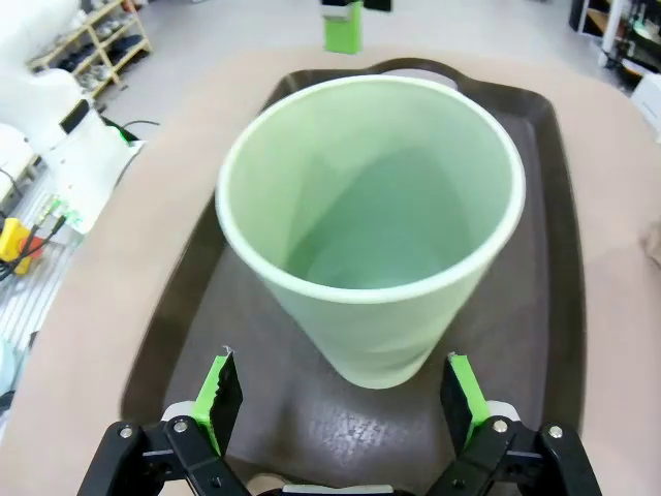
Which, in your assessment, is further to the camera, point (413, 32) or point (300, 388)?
point (413, 32)

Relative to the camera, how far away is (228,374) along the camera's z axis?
4.99 inches

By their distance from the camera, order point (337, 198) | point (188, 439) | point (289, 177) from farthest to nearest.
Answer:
1. point (337, 198)
2. point (289, 177)
3. point (188, 439)

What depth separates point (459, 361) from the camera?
4.90 inches

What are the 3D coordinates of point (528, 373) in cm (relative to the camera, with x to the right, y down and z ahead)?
(12.2, 7.4, 20.8)

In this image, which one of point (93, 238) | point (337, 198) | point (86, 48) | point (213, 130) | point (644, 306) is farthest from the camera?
point (86, 48)

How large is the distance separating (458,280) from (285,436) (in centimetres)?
17.6

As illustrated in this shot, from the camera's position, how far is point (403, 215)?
17.1 cm

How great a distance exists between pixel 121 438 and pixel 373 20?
278.4 cm

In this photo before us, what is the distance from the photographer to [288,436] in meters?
0.211

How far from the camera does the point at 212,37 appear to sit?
8.139 feet

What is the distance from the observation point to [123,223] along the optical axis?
1.077 feet

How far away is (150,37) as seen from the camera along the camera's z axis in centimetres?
280.6

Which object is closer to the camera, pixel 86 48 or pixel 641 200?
pixel 641 200

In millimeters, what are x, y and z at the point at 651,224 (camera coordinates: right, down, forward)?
(282, -29, 250)

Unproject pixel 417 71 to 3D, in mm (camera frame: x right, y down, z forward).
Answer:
(92, -207, 378)

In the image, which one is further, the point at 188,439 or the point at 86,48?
the point at 86,48

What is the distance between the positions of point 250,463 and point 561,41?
287.2cm

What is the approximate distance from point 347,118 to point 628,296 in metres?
0.250

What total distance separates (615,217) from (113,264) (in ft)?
1.473

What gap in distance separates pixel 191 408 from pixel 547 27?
308.1 cm

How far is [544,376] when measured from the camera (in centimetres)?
20.5

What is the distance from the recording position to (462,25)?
2.118 meters
